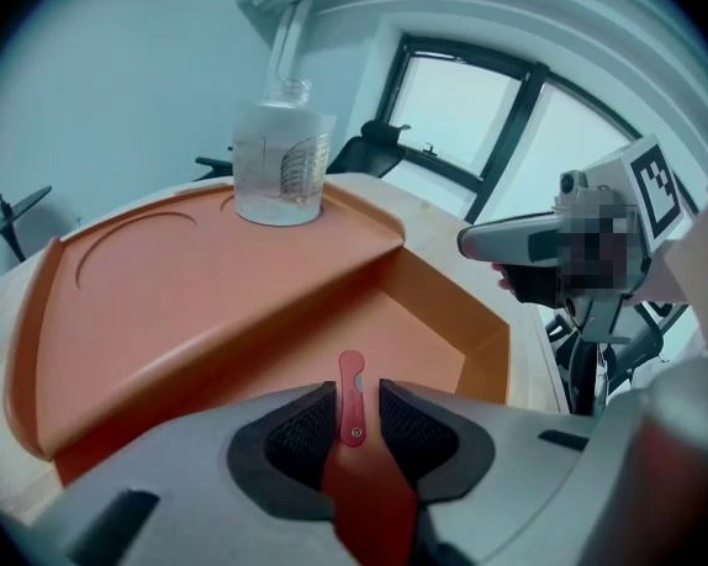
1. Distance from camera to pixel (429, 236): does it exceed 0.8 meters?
no
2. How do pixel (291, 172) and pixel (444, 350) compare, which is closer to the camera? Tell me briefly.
Looks like pixel (291, 172).
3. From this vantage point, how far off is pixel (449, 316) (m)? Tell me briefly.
Close to 0.153 meters.
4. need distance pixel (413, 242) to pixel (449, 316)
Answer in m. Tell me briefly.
Close to 0.207 meters.
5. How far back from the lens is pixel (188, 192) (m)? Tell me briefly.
It's about 0.111 meters away.
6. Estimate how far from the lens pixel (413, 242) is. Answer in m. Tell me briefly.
Somewhere near 0.330 meters.
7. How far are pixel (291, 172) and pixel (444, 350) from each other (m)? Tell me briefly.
approx 0.181 meters
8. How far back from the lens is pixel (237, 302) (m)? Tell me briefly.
0.068 meters from the camera.
